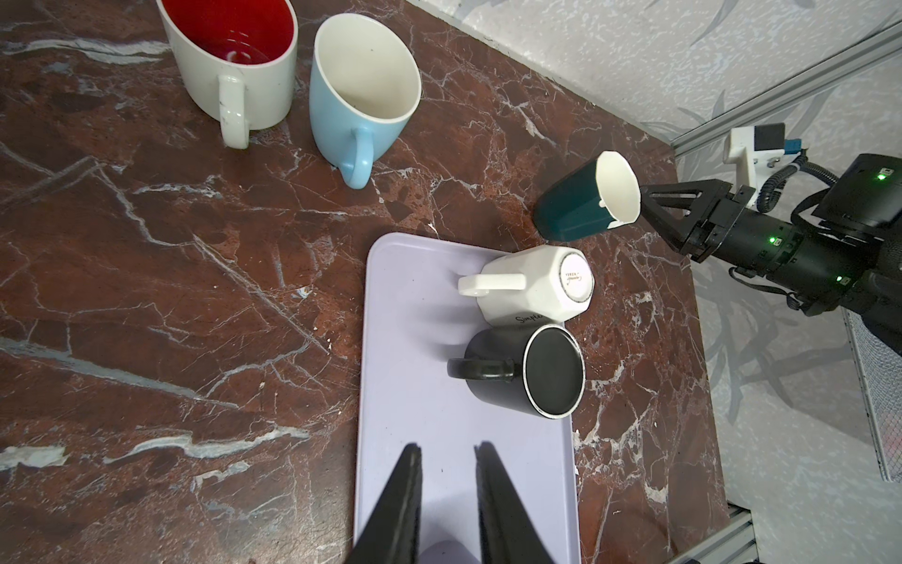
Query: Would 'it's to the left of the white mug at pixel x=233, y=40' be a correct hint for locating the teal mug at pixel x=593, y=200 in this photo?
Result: no
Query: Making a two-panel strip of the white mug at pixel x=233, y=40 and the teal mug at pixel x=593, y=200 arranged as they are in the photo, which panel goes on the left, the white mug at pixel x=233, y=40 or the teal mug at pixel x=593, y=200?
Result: the white mug
